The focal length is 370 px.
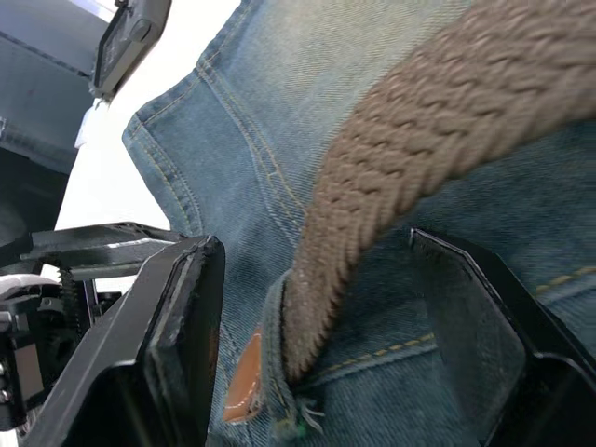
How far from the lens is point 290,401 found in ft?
0.334

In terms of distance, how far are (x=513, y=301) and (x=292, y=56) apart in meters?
0.153

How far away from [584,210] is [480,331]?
37mm

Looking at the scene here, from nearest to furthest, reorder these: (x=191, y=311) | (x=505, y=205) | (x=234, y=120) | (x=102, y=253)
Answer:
1. (x=191, y=311)
2. (x=505, y=205)
3. (x=102, y=253)
4. (x=234, y=120)

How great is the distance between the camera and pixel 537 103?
0.055m

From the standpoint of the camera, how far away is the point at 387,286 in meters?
0.100

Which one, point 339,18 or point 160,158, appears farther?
point 160,158

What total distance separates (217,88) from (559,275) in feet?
0.673

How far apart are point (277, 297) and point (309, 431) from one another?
0.038 meters

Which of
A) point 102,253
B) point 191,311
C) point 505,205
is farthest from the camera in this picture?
point 102,253

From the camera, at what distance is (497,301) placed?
0.065m

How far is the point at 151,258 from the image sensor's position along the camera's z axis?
0.076m

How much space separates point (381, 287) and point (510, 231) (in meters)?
0.035

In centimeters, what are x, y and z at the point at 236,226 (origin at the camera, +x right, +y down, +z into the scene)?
(-2.6, 0.3, 15.8)

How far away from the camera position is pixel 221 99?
220mm

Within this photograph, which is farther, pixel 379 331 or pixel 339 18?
pixel 339 18

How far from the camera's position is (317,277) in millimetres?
88

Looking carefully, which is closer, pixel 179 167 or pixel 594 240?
pixel 594 240

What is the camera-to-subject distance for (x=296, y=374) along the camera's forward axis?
10.1cm

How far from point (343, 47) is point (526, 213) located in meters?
0.102

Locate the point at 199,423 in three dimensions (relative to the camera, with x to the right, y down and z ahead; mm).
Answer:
(-18, 37, 67)

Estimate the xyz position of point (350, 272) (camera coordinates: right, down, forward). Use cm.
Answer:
(1.1, 1.1, 7.6)

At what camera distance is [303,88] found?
0.534 ft
